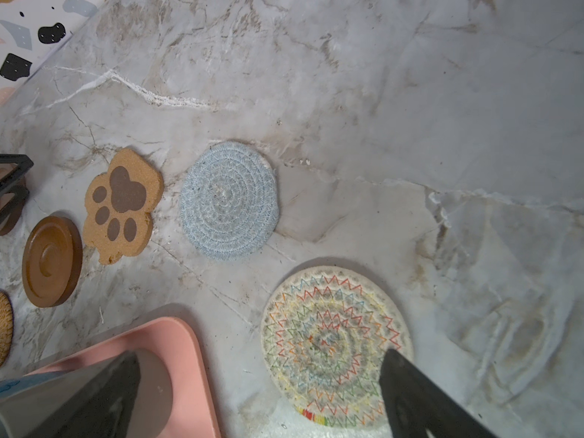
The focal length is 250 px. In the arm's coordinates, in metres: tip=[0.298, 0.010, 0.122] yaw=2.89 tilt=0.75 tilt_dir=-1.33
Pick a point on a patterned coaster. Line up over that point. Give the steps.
Patterned coaster: pixel (333, 322)
Going straight down, the gripper lands at: (317, 318)
Error right in the image: about 0.012 m
Error up in the image: about -0.002 m
Image right, in the arm's axes = (cos(yaw), sin(yaw)) = (cos(2.89), sin(2.89)) = (-0.969, 0.249)
Image up, in the arm's axes = (-sin(yaw), cos(yaw)) = (-0.249, -0.969)
Move = error right * image right + error up * image up = 0.012 * (-0.969, 0.249) + (-0.002) * (-0.249, -0.969) = (-0.011, 0.005) m
Target = tip + move = (0.298, 0.010) + (-0.011, 0.005) = (0.287, 0.015) m
Distance to move = sqrt((-0.011)^2 + 0.005^2) = 0.012 m
Lined up before the move (within 0.02 m)? 0.012 < 0.02, so yes
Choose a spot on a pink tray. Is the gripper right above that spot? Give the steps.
Pink tray: pixel (167, 336)
Going straight down, the gripper lands at: (317, 318)
Error right in the image: about -0.143 m
Error up in the image: about -0.026 m
Image right, in the arm's axes = (cos(yaw), sin(yaw)) = (cos(2.89), sin(2.89)) = (-0.969, 0.249)
Image up, in the arm's axes = (-sin(yaw), cos(yaw)) = (-0.249, -0.969)
Move = error right * image right + error up * image up = -0.143 * (-0.969, 0.249) + (-0.026) * (-0.249, -0.969) = (0.145, -0.010) m
Target = tip + move = (0.298, 0.010) + (0.145, -0.010) = (0.443, 0.000) m
Distance to move = sqrt(0.145^2 + (-0.010)^2) = 0.145 m
Lined up (within 0.02 m)? 0.145 >= 0.02, so no
